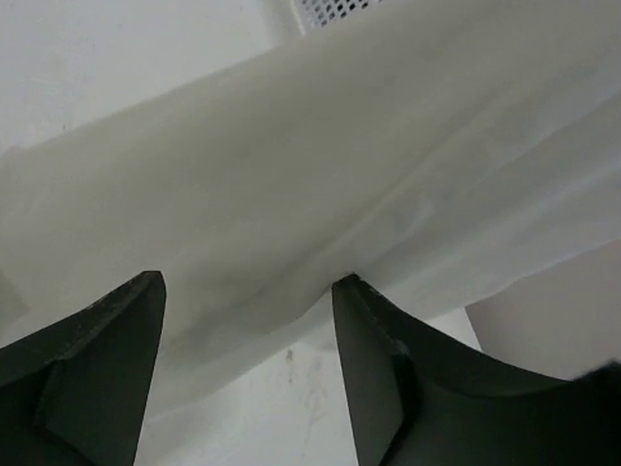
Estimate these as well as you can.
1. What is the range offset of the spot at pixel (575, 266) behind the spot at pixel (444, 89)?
0.521 m
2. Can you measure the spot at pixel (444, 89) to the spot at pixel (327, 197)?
0.041 m
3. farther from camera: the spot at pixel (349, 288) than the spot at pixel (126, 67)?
No
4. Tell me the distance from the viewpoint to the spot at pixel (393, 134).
0.134 m
